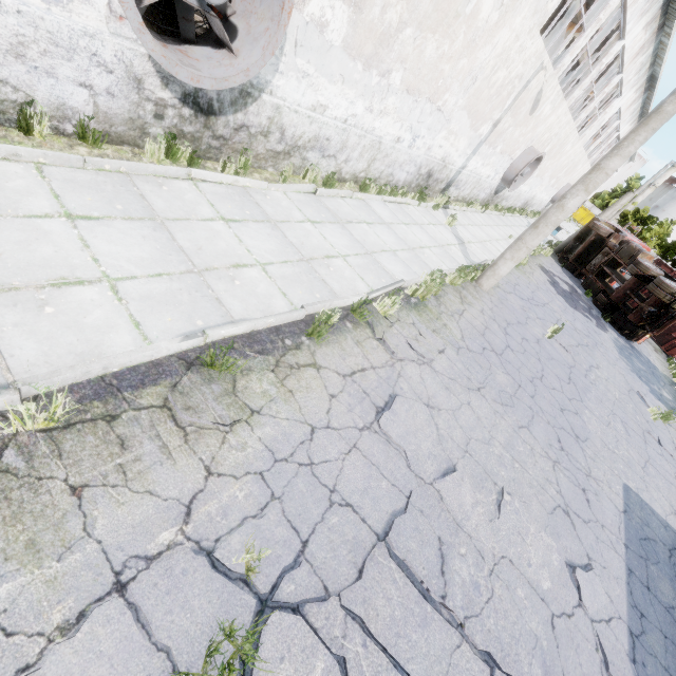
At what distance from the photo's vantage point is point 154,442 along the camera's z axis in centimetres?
276

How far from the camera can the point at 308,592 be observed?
2.61 meters

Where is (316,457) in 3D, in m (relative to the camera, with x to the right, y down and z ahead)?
(-0.22, 1.22, 3.43)

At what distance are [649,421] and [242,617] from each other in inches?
474

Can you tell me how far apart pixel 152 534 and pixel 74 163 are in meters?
4.54

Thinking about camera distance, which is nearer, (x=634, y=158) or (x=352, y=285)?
(x=352, y=285)

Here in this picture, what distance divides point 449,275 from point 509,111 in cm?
865

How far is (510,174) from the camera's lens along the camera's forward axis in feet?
55.8

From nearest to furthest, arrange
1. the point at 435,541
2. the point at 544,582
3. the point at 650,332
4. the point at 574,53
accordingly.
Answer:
1. the point at 435,541
2. the point at 544,582
3. the point at 574,53
4. the point at 650,332

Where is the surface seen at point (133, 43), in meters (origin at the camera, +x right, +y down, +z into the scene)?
(-2.62, -3.77, 4.33)

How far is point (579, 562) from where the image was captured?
4.43 meters

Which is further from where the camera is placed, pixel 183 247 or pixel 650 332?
pixel 650 332

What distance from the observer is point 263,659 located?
218 cm

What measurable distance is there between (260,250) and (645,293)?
2507cm

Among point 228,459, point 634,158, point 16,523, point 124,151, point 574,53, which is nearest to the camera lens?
point 16,523

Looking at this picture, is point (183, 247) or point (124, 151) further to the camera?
point (124, 151)

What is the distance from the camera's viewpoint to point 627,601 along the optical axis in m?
4.42

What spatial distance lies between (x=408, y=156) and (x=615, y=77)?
15843mm

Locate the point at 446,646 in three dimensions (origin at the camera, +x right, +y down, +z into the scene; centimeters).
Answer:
(92, 262, 286)

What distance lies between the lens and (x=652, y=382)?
12.9 metres

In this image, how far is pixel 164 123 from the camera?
5277 mm

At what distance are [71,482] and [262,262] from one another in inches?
140

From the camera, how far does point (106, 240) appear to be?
384 centimetres
